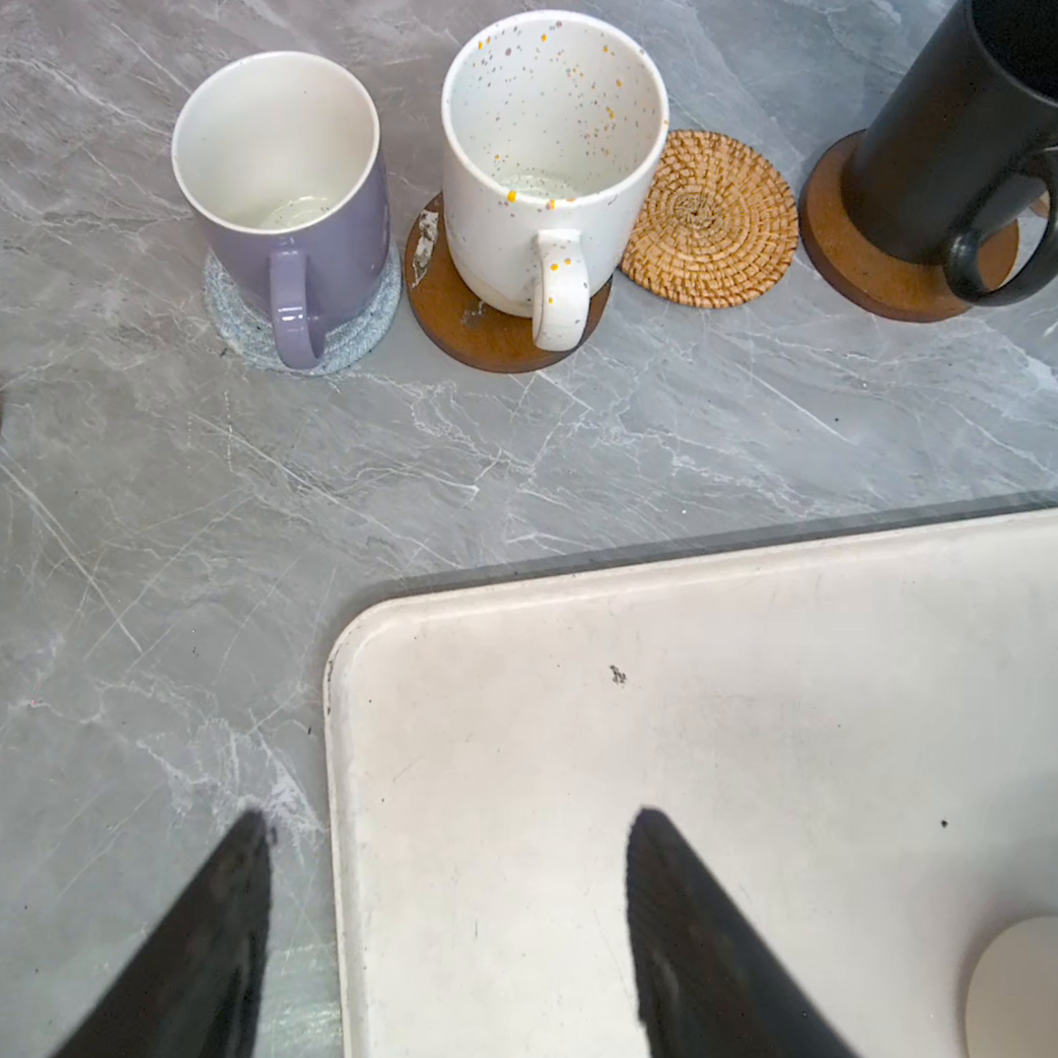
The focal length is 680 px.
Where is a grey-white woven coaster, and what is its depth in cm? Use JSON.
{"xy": [356, 340], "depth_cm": 35.0}
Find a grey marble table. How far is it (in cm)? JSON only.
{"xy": [660, 454], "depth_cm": 33.6}
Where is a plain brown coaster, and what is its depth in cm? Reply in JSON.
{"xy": [859, 273], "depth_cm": 35.3}
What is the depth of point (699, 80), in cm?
40.8
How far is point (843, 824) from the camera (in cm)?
28.2
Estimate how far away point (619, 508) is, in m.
0.328
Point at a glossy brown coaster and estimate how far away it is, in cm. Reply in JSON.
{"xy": [471, 331], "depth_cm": 34.6}
